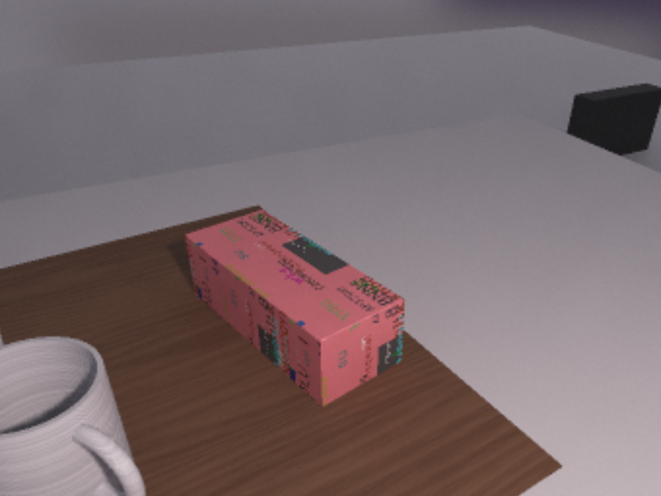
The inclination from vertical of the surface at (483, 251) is 90°.
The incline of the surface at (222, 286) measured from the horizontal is 90°.
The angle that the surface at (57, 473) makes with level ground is 90°.
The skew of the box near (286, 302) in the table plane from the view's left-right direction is 52°.
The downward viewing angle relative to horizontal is 30°.
